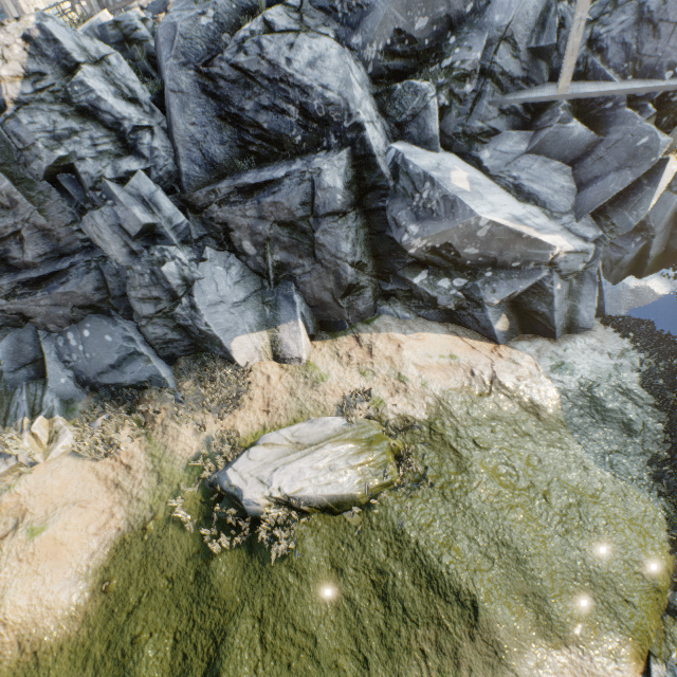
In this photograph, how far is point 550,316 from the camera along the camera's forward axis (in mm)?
10672

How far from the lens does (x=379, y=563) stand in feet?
20.6

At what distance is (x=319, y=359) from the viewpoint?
965 centimetres

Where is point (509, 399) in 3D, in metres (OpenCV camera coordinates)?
(4.52, 1.61, 8.96)

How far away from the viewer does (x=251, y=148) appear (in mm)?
8953

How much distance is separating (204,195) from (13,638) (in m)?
9.64

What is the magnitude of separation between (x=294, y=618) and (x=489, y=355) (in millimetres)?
7822

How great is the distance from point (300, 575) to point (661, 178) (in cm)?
1299

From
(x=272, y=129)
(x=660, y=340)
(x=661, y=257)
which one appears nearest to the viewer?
(x=272, y=129)

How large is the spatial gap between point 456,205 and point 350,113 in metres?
3.50

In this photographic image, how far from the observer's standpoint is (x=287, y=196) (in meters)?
8.42

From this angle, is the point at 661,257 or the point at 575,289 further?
the point at 661,257

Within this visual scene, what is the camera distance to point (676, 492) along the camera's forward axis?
289 inches

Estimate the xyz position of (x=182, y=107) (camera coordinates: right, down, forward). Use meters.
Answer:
(-3.85, -5.70, 8.35)

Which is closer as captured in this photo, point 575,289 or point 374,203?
point 374,203

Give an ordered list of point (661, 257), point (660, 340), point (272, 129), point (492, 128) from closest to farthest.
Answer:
point (272, 129) → point (492, 128) → point (660, 340) → point (661, 257)

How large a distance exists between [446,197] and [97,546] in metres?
11.2

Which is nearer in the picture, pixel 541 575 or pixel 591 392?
pixel 541 575

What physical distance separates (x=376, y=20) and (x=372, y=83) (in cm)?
124

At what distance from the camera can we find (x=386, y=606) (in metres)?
5.97

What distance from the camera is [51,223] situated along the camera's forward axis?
27.1ft

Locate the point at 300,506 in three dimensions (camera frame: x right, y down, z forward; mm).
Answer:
(-763, 3407, 6879)

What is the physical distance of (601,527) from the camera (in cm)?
665
